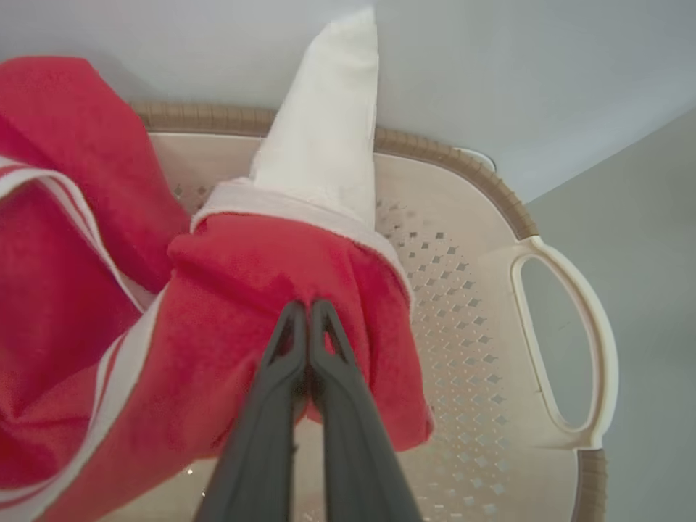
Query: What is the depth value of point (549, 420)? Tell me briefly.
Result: Around 18.2 centimetres.
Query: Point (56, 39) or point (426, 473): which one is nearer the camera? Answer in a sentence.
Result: That's point (56, 39).
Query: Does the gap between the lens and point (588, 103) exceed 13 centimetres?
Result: Yes.
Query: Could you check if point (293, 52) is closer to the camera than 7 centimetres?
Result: No.
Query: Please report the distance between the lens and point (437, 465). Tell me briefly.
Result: About 21.8 centimetres.
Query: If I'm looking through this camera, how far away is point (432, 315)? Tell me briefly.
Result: Approximately 24.8 centimetres.
